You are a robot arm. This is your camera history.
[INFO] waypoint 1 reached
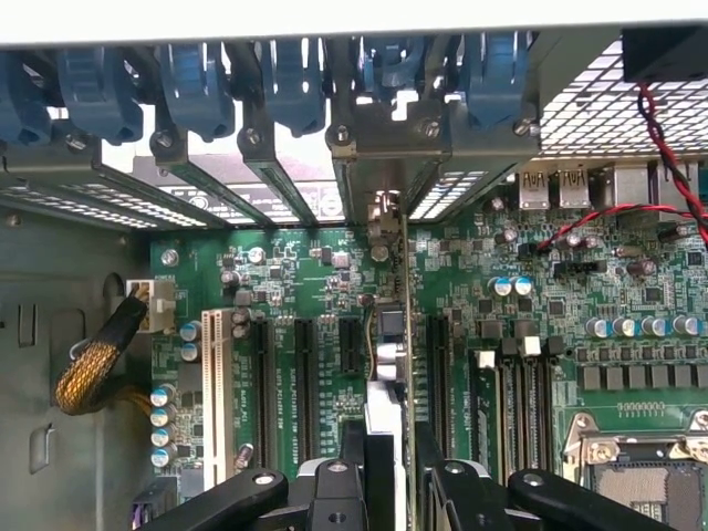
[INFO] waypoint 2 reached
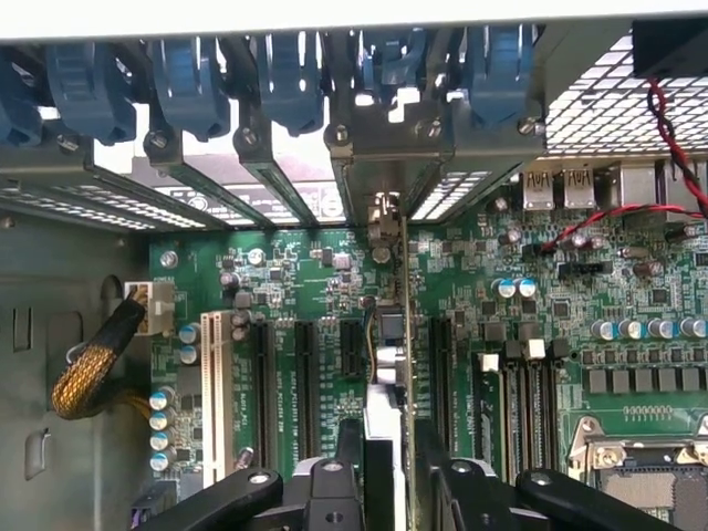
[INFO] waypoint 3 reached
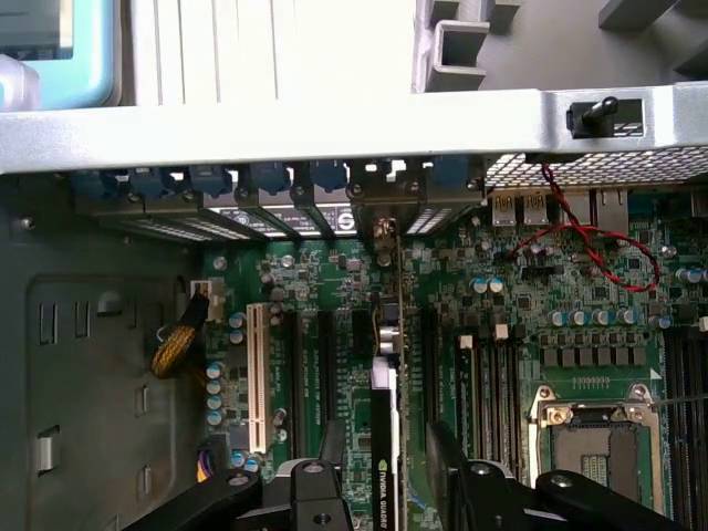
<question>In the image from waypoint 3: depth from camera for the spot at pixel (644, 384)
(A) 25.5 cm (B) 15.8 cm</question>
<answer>A</answer>
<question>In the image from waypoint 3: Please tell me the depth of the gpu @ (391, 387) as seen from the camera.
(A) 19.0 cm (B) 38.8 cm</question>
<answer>A</answer>
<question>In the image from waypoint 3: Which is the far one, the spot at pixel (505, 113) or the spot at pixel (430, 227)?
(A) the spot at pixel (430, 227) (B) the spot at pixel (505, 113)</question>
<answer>A</answer>
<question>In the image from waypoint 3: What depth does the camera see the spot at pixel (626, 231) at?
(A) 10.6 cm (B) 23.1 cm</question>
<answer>B</answer>
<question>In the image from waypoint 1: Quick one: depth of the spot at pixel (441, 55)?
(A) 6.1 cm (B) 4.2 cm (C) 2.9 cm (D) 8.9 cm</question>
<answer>D</answer>
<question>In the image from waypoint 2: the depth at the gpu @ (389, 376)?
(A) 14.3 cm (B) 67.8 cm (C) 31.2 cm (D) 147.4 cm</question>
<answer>A</answer>
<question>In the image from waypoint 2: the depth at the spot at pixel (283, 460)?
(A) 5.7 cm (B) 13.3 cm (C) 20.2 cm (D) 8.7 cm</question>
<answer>C</answer>
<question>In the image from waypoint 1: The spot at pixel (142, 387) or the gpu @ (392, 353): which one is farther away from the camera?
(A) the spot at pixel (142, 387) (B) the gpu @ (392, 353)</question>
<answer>A</answer>
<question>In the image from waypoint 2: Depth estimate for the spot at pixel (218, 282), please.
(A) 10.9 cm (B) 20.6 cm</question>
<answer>B</answer>
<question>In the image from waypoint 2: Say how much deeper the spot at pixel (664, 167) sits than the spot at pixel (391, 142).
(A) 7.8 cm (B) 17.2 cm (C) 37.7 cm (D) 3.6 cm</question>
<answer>A</answer>
